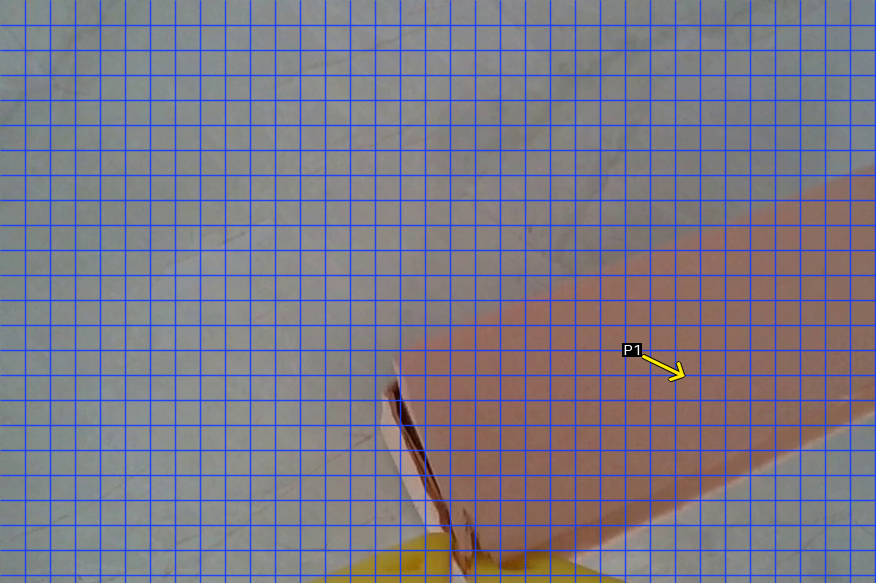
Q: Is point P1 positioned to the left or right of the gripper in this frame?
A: Looks like right.
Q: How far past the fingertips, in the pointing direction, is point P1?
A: Approx. 2.2 cm.
